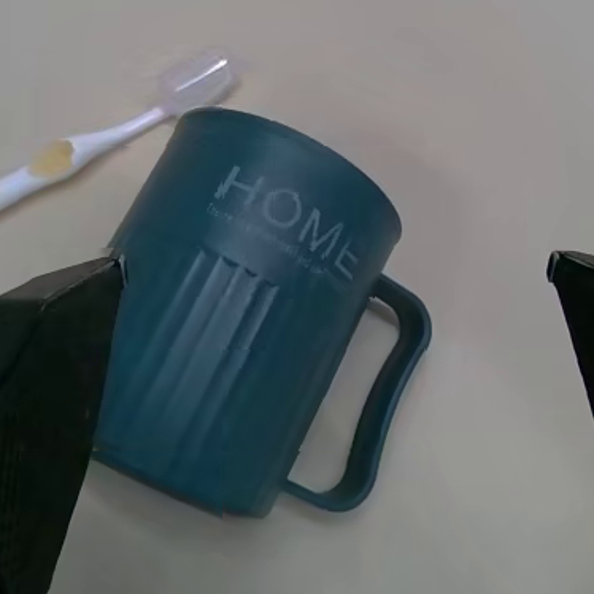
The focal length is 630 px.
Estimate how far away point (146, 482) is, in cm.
14.7
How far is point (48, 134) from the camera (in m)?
0.229
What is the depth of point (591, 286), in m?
0.088
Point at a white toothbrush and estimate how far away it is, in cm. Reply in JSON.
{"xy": [202, 80], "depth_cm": 23.6}
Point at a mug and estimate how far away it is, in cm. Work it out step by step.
Pixel: (254, 242)
Endpoints: (189, 502), (326, 148)
Span in the image = √((326 - 189)² + (502 - 148)²) = 380 px
Actual span ≈ 9.4 cm
Depth = focal length · actual span / span in the image = 630 · 9.4 / 380 = 15.6 cm
